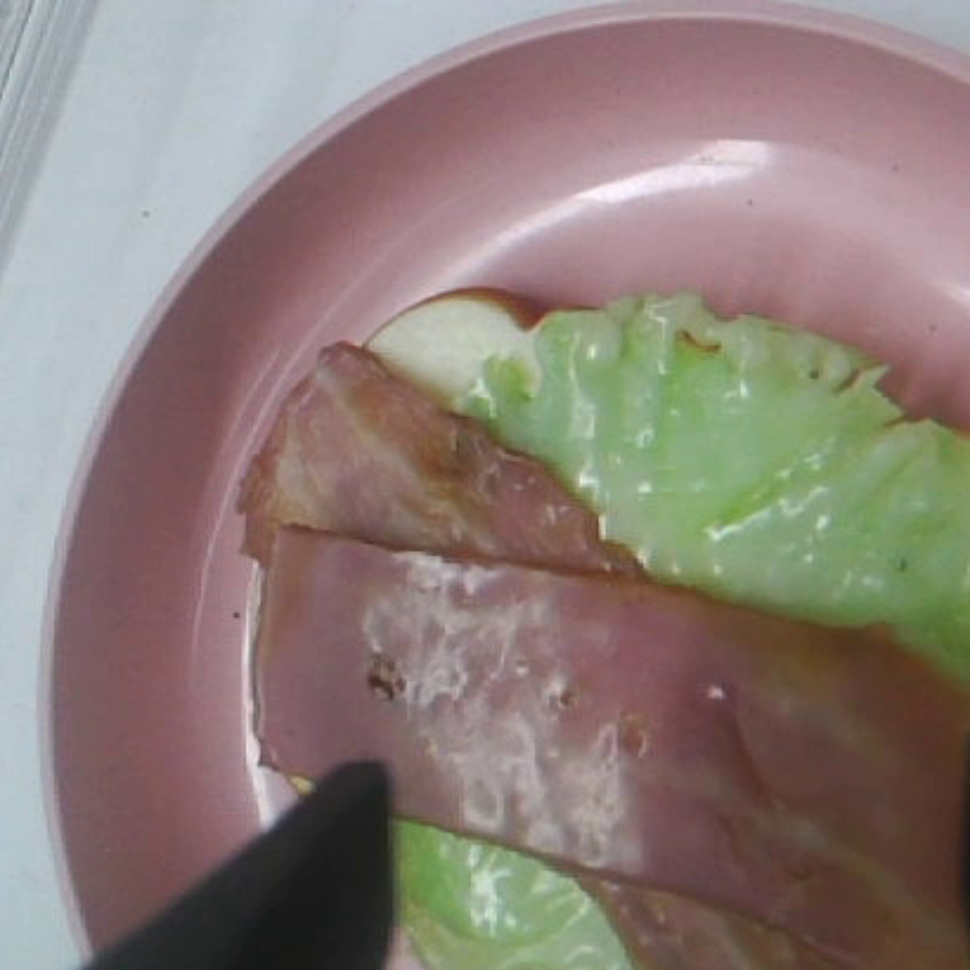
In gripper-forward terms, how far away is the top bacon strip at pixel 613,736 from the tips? The top bacon strip at pixel 613,736 is 5.1 cm ahead.
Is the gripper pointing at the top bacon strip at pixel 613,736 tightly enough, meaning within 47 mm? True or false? True.
